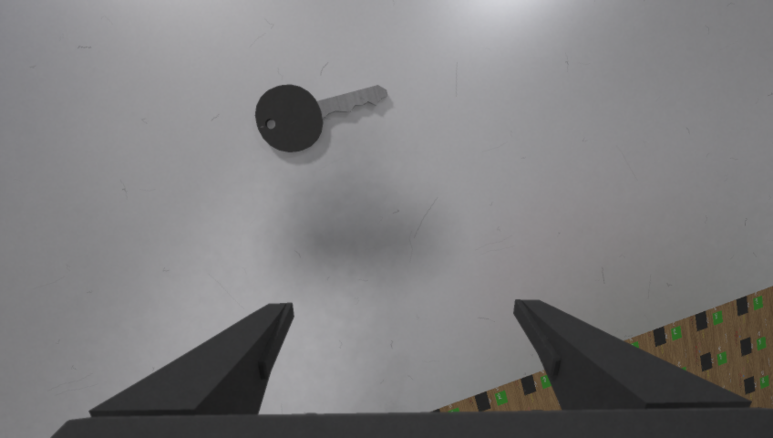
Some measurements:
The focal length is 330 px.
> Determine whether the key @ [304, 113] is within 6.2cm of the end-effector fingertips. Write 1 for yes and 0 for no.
0
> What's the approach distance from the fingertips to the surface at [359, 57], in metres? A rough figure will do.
0.06m
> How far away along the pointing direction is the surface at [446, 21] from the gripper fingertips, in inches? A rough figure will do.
3in
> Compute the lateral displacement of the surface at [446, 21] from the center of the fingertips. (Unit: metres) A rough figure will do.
Right by 0.02m
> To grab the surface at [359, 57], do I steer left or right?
Left
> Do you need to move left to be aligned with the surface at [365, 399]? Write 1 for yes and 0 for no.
1
